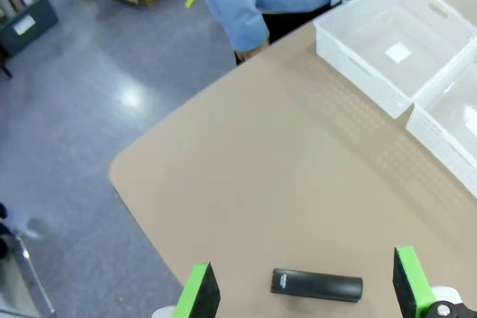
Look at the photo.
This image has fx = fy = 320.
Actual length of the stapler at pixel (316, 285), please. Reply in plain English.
Taking its longest dimension, the stapler at pixel (316, 285) measures about 11.5 cm.

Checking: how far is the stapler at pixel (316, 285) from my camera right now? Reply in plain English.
Measured from the camera, the stapler at pixel (316, 285) is 38.3 cm away.

